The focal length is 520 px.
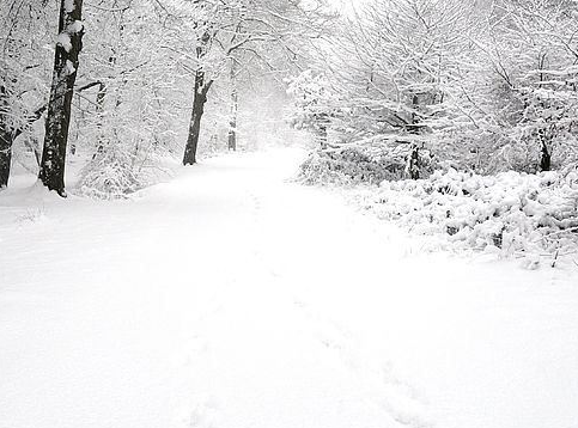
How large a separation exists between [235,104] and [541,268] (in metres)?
26.3

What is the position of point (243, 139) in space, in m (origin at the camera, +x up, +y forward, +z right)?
(6.38, 42.78, -3.85)

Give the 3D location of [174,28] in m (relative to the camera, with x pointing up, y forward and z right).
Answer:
(5.07, 13.58, -3.12)

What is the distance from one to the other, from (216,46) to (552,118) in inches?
653

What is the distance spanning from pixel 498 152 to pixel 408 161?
254cm

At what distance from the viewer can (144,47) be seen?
1290cm

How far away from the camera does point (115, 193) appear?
35.8 ft

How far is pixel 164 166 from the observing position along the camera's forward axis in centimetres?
1672

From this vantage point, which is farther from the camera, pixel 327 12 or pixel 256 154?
pixel 256 154

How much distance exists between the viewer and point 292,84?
49.1 ft

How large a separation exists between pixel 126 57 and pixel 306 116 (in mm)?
5215

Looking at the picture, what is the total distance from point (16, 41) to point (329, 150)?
774 centimetres

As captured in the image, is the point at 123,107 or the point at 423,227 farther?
the point at 123,107

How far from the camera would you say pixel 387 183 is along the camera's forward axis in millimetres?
10600

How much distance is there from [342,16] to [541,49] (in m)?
5.92

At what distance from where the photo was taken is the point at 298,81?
14.4 meters

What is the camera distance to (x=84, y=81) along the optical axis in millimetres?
11805

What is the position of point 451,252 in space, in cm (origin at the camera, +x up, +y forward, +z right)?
(-40, 579, 178)

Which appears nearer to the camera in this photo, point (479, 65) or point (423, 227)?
point (423, 227)

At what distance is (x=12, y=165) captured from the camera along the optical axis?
17850mm

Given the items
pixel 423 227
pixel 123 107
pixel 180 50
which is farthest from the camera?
pixel 180 50

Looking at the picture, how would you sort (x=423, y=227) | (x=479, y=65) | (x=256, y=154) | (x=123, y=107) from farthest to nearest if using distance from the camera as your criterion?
(x=256, y=154) > (x=123, y=107) > (x=479, y=65) > (x=423, y=227)

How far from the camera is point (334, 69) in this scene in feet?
45.2
